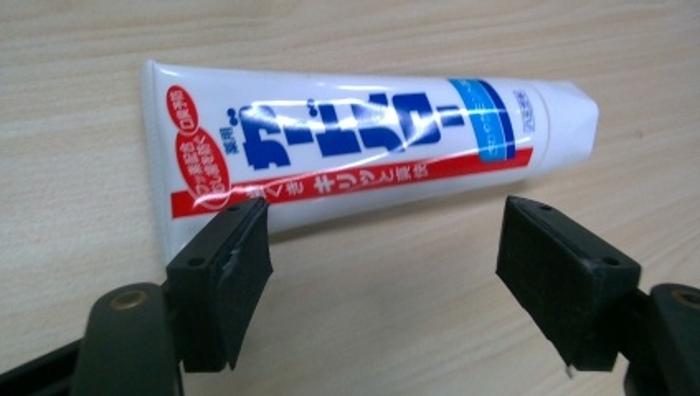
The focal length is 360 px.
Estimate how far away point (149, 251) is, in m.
0.113
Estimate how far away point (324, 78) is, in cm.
11.5
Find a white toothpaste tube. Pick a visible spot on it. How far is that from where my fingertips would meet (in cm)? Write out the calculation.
Where the fingertips would meet: pixel (380, 221), depth ≈ 11.4 cm
White toothpaste tube: pixel (335, 144), depth ≈ 11.0 cm
Forward = object depth − fingertip depth = 11.0 − 11.4 = -0.4 cm
Right of the fingertips ≈ -1.4 cm
Down from the fingertips ≈ -2.4 cm
Distance = √(forward² + right² + down²) = √((-0.4)² + (-1.4)² + (-2.4)²) = 2.8 cm
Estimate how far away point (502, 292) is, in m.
0.156
